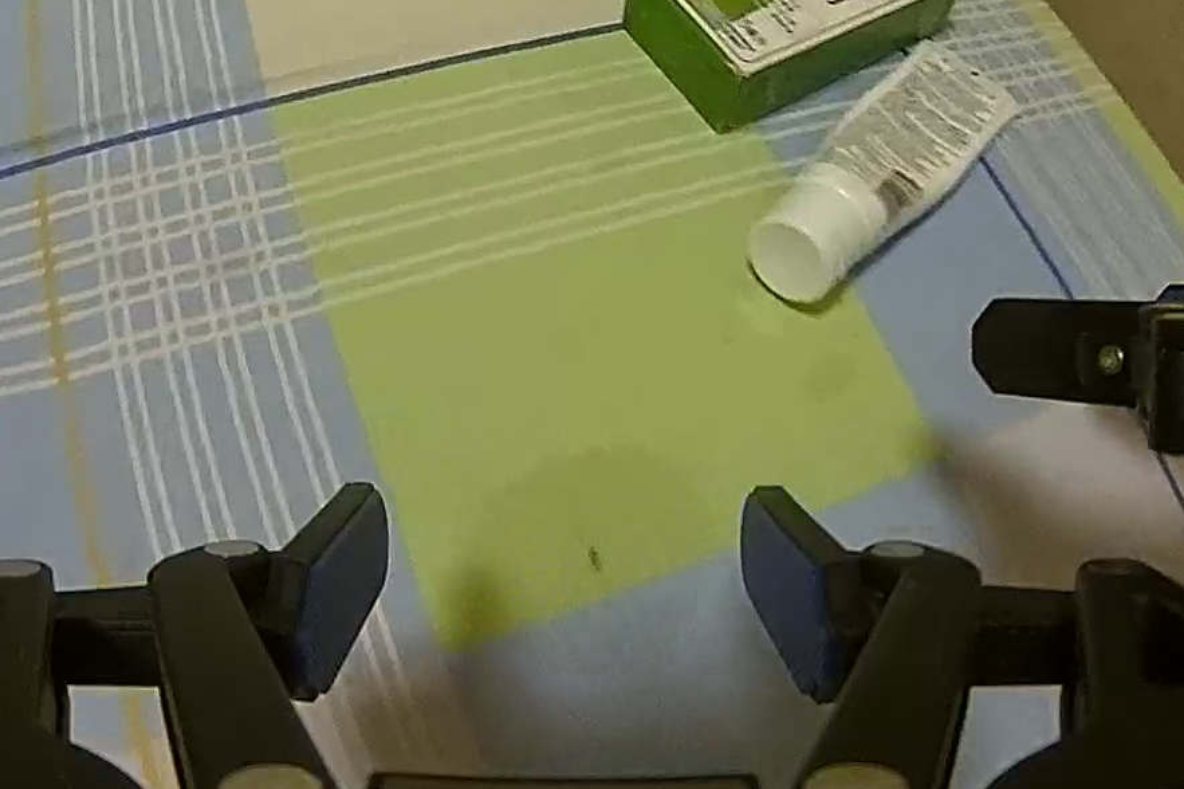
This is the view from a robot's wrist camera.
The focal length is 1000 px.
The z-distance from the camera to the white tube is 29.5 cm.
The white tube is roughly 3.8 cm across.
